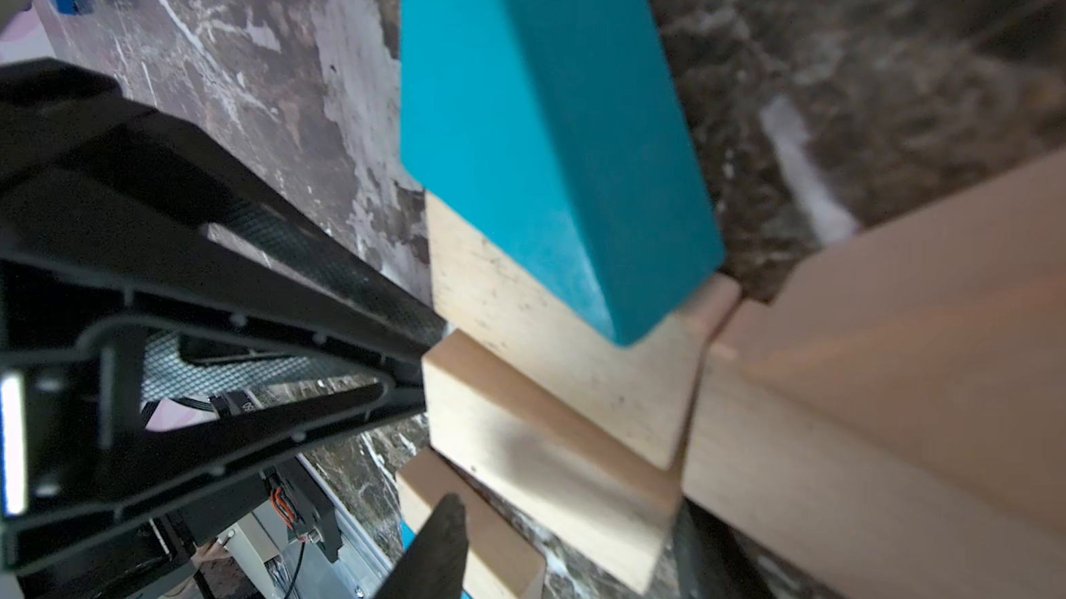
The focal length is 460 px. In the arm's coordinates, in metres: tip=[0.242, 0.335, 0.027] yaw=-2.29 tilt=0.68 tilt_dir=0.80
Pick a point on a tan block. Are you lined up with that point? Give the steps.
Tan block: at (554, 457)
Going straight down, the gripper lands at: (569, 521)
Error right in the picture: about -0.002 m
Error up in the picture: about 0.016 m
Picture right, in the arm's axes = (cos(yaw), sin(yaw)) = (cos(-2.29), sin(-2.29)) = (-0.659, -0.752)
Picture up, in the arm's axes = (-sin(yaw), cos(yaw)) = (0.752, -0.659)
Move = error right * picture right + error up * picture up = -0.002 * (-0.659, -0.752) + 0.016 * (0.752, -0.659) = (0.013, -0.009) m
New position = tip + move = (0.242, 0.335) + (0.013, -0.009) = (0.255, 0.326) m
Length of the move = sqrt(0.013^2 + (-0.009)^2) = 0.016 m
Lined up (within 0.02 m)? 0.016 < 0.02, so yes
